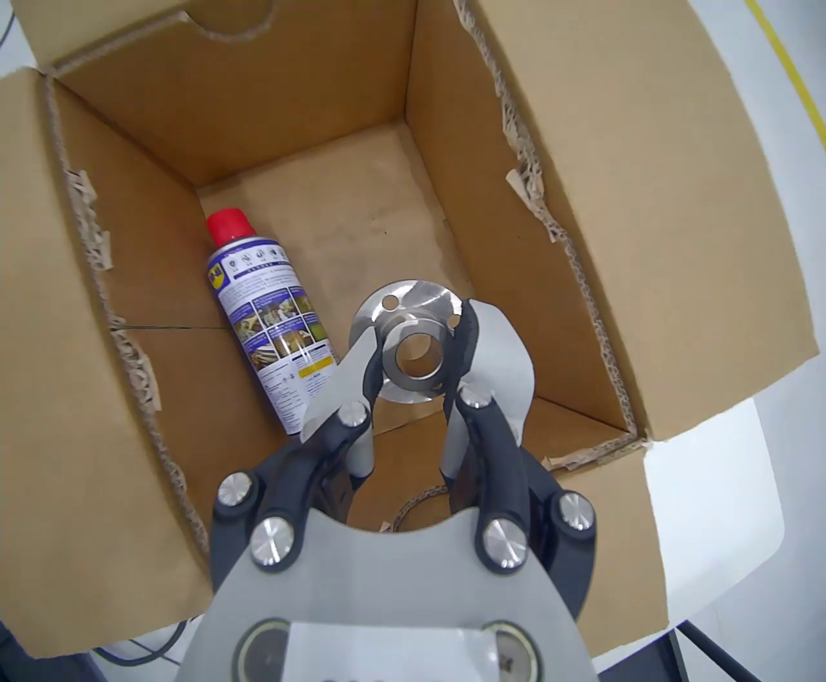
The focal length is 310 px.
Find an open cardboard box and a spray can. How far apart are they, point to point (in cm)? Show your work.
Open cardboard box: pixel (581, 212), depth ≈ 14.9 cm
Spray can: pixel (267, 316), depth ≈ 23.2 cm
Offset in the image plane ≈ 19.7 cm
Depth offset = 23.2 - 14.9 = 8.3 cm
Distance = √(offset in the image plane² + depth offset²) = √(19.7² + 8.3²) = 21.4 cm
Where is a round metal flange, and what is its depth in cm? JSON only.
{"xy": [404, 321], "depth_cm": 12.3}
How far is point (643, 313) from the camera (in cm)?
15.0
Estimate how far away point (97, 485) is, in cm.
13.6
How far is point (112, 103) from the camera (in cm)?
17.5
